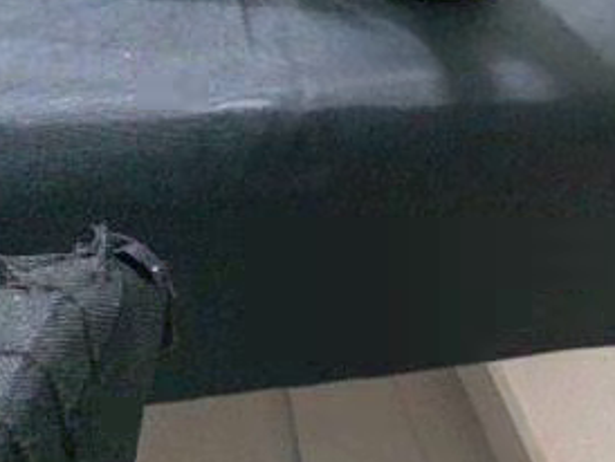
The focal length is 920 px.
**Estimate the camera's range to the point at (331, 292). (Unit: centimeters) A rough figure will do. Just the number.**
27

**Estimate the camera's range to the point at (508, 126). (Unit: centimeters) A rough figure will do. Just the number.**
26

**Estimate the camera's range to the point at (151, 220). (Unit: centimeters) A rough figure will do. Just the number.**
24

